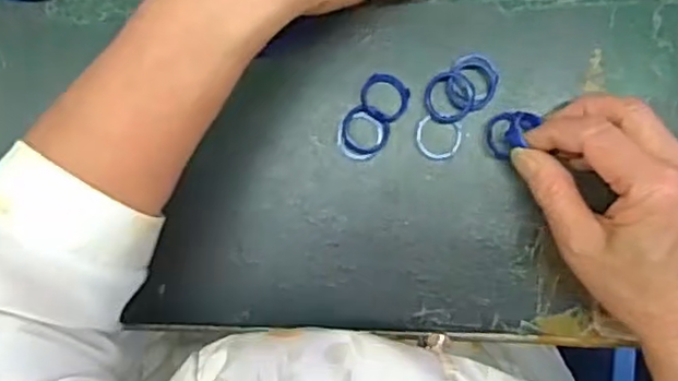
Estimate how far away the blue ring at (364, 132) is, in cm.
41.5
